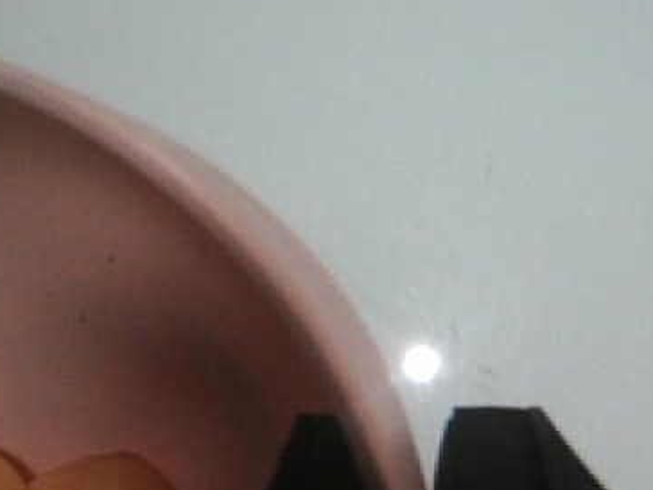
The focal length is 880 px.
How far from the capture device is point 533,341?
14.40 inches

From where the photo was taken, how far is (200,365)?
0.158 meters

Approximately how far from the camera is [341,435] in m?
0.108

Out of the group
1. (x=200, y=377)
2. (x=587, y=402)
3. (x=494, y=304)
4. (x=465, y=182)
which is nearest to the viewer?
(x=200, y=377)

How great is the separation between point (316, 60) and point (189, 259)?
323mm

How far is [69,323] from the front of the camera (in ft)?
0.526

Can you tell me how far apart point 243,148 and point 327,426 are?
325 mm

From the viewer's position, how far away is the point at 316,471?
0.100 m

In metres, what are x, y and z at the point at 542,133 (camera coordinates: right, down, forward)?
(0.109, -0.056, 0.437)

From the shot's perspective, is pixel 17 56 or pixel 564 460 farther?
pixel 17 56

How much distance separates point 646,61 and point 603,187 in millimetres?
99

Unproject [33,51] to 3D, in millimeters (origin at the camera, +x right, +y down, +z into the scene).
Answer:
(-146, -97, 458)

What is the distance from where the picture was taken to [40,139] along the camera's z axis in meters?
0.145

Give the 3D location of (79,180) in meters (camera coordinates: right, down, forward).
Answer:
(-0.040, -0.011, 0.149)

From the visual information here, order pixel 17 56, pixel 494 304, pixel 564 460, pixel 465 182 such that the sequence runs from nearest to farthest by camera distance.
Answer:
pixel 564 460 → pixel 494 304 → pixel 465 182 → pixel 17 56

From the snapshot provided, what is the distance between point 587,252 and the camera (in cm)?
39.4

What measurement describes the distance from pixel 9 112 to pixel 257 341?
0.054m

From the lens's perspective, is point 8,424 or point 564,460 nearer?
point 564,460

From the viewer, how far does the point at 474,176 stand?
1.373 feet

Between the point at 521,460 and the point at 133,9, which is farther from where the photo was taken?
the point at 133,9

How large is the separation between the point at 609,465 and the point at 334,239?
0.490 ft

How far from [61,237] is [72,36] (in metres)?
0.340

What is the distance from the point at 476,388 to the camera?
35.2 cm
